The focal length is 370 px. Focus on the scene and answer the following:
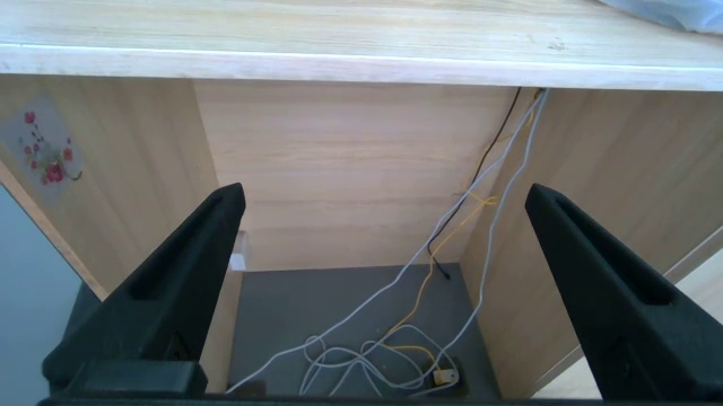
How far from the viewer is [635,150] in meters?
0.586

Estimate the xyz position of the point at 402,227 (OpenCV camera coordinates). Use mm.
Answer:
(123, 38, 1099)

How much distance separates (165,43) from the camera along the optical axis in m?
0.244

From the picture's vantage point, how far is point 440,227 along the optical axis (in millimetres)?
1117

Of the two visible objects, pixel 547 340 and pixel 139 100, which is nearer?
pixel 139 100

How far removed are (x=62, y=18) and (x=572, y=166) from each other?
780mm

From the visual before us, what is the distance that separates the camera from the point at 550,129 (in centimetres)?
77.3

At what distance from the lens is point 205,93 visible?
0.712m

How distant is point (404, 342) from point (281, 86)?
2.572ft

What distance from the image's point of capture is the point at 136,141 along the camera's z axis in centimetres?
53.2

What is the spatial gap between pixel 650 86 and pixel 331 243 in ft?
2.971

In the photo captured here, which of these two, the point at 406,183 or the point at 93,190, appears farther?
the point at 406,183

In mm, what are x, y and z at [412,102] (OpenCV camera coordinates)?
(110, -241, 784)

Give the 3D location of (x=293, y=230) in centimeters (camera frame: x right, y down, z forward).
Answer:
(-19.5, 4.6, 105.6)

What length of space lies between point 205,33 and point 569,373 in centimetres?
91.8

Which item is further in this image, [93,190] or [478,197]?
[478,197]

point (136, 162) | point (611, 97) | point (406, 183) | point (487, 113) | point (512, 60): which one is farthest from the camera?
point (406, 183)

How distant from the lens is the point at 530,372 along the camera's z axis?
90.0 centimetres

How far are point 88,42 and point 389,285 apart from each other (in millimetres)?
1041

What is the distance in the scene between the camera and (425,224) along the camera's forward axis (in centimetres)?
110.3

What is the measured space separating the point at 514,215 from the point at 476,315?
0.388 m

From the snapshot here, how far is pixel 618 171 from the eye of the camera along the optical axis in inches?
24.32

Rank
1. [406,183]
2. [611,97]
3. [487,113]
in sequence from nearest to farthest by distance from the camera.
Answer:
[611,97], [487,113], [406,183]
